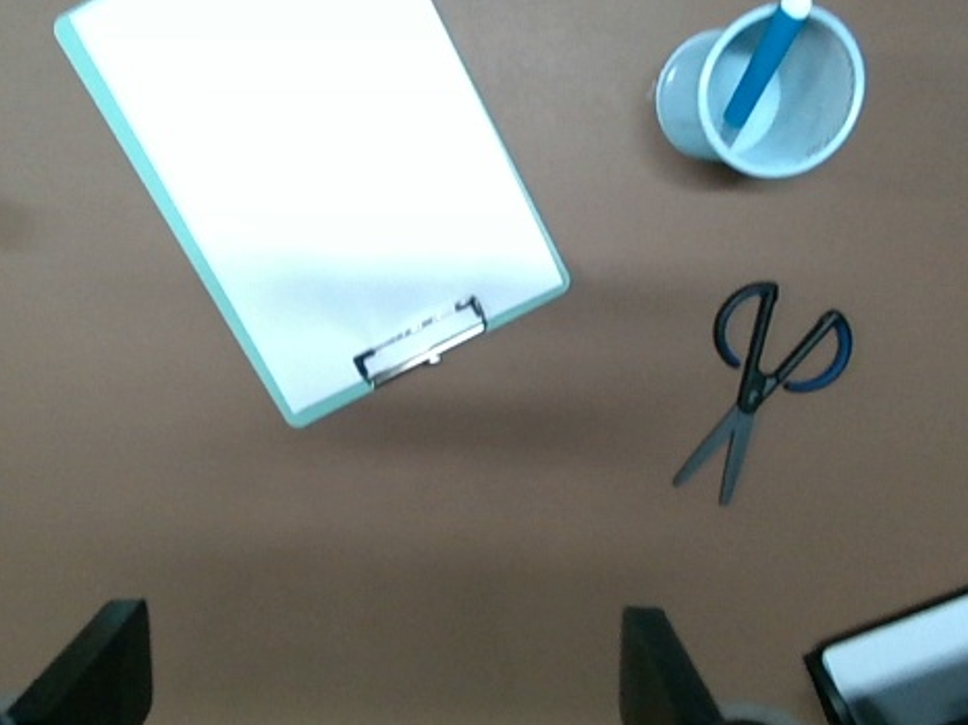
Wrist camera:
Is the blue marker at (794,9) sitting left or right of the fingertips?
Confirmed: right.
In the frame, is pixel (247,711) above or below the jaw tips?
In the frame, pixel (247,711) is below the jaw tips.
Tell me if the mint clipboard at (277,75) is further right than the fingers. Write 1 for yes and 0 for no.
0
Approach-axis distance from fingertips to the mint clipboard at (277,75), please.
About 37.7 centimetres.
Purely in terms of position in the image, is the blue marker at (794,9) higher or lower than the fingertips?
In the image, the blue marker at (794,9) appears higher than the fingertips.
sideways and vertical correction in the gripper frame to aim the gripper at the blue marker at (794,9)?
It's 18.8 centimetres to the right and 19.3 centimetres up.
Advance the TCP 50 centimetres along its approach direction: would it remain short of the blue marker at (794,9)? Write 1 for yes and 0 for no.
0
